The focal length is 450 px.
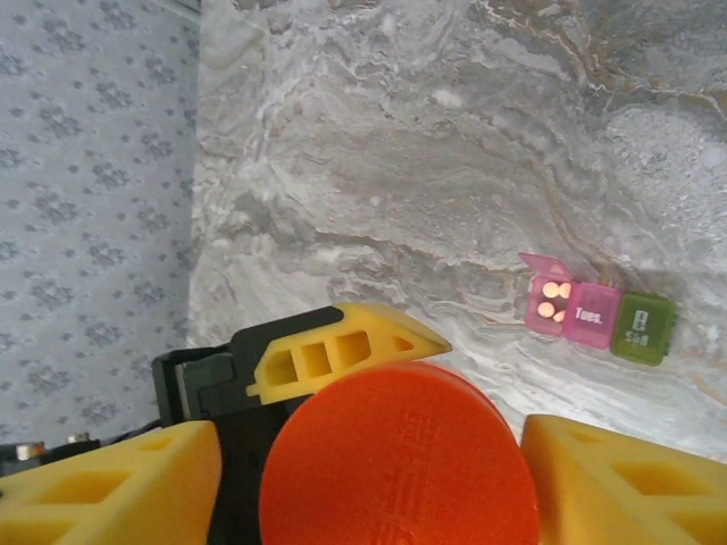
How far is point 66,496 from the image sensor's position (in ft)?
0.229

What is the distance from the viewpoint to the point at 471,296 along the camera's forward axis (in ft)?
1.202

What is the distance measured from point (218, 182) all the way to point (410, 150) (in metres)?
0.328

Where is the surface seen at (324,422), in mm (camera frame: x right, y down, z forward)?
(-7, 27, 81)

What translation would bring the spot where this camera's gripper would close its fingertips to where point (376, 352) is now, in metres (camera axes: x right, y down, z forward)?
(0.003, -0.011, 0.045)

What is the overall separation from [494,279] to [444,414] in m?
0.292

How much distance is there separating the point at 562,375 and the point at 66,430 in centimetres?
65.2

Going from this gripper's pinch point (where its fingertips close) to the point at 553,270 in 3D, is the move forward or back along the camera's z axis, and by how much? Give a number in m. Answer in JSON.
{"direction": "forward", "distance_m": 0.221}

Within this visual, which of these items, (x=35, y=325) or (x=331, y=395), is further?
(x=35, y=325)

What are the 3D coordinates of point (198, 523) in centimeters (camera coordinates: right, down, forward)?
(-3.2, 4.9, 8.5)

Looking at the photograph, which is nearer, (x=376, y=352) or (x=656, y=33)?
(x=376, y=352)

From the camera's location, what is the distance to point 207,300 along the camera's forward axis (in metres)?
0.638

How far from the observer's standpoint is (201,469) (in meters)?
0.086

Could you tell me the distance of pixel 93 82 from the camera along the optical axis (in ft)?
2.038

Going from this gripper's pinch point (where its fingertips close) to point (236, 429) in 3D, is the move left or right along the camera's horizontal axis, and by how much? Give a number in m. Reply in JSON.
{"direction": "left", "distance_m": 0.046}

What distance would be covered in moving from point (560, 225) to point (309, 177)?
0.281m

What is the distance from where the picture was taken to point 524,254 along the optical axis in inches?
13.34

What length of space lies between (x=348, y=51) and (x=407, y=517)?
0.477m

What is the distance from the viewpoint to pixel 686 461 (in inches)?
2.75

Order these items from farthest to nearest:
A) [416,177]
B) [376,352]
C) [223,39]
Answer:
[223,39] → [416,177] → [376,352]

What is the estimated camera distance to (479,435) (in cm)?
7.5

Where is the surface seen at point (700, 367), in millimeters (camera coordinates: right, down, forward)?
(203, 57, 266)

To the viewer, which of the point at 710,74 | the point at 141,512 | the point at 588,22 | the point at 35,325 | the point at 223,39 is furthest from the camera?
the point at 223,39

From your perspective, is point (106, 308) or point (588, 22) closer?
point (588, 22)

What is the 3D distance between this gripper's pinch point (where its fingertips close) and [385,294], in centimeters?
33.3

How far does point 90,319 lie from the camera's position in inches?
24.91

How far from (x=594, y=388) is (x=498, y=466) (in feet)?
0.894
